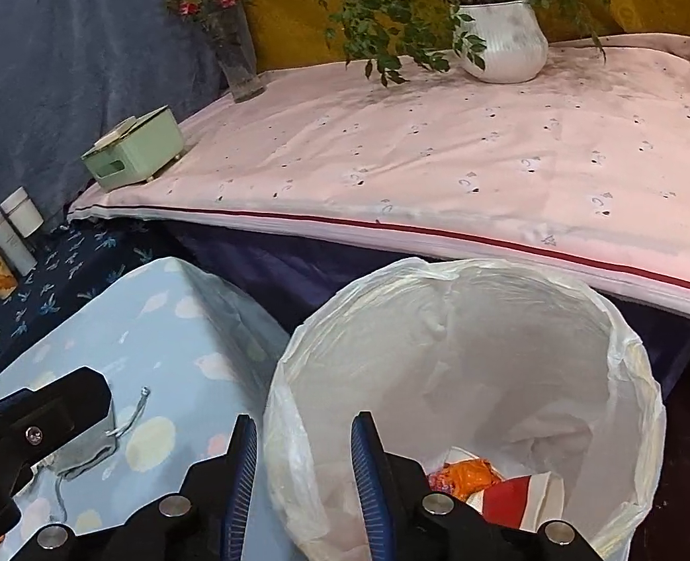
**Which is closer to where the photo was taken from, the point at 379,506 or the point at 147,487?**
The point at 379,506.

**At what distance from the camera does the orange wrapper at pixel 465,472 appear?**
About 35.9cm.

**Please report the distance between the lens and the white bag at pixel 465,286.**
About 31.4cm.

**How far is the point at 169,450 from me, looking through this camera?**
About 27.4cm.

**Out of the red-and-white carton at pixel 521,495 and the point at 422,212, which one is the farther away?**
The point at 422,212.

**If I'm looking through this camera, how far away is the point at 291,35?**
About 104.5cm.

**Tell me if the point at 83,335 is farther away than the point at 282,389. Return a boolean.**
True

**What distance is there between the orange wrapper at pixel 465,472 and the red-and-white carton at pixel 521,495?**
About 8.7cm.

